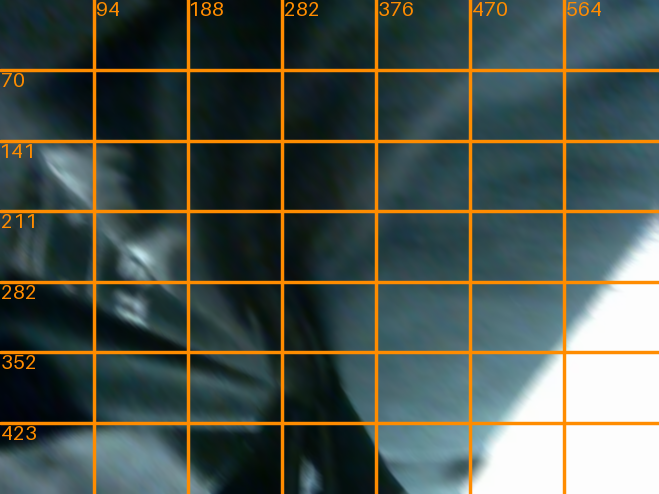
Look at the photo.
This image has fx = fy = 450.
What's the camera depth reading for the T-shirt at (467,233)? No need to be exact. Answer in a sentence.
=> I'd say 11cm.
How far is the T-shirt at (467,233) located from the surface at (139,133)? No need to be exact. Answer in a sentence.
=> My estimate is 9cm.
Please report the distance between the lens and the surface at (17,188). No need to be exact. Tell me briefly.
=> 13cm, roughly.
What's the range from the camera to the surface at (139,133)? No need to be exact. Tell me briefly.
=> 11cm, roughly.
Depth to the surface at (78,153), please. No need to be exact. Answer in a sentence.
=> I'd estimate 12cm.
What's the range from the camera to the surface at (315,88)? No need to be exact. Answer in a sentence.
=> The surface at (315,88) sits about 10cm away.
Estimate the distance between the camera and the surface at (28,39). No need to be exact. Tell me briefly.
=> Maybe 11cm.
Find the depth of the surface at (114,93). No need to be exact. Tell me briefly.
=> About 11cm from the camera.
